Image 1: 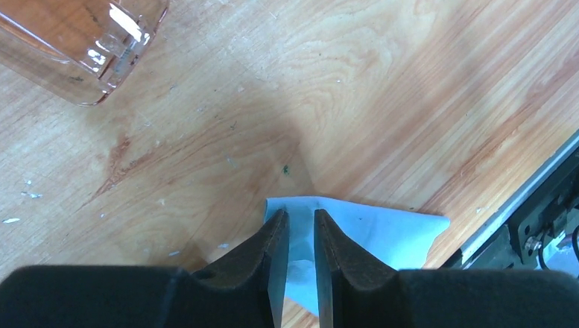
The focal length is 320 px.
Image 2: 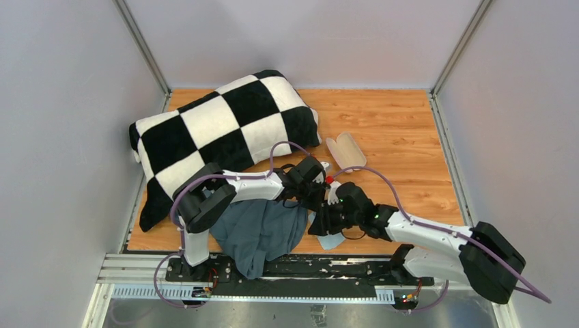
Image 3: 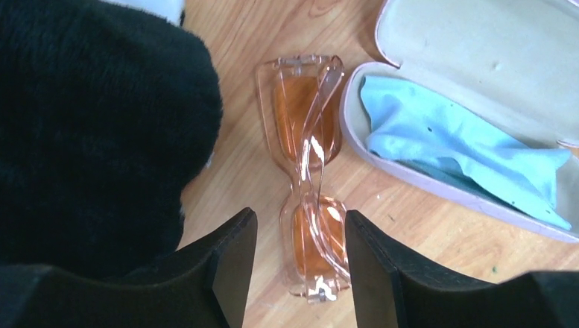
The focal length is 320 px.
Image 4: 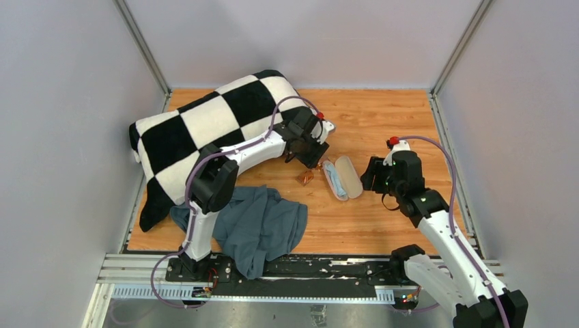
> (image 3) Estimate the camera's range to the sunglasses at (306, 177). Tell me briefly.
I'd say 19.2 cm.
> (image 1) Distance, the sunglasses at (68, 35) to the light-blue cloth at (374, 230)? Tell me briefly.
Close to 16.1 cm.
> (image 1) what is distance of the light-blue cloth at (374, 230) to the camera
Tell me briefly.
18.2 cm or so.
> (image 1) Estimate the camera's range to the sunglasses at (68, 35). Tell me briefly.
The depth is 9.6 cm.
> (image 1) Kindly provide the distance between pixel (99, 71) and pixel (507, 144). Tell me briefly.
Around 23.9 cm.
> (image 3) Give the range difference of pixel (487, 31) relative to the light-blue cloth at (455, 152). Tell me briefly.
Estimated 2.5 cm.
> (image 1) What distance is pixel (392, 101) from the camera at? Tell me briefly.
15.8 cm, roughly.
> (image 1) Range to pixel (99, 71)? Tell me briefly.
Estimated at 10.2 cm.
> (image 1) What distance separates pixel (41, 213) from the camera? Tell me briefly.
Somewhere near 10.9 cm.
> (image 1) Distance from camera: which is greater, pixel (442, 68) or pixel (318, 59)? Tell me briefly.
That's pixel (442, 68).
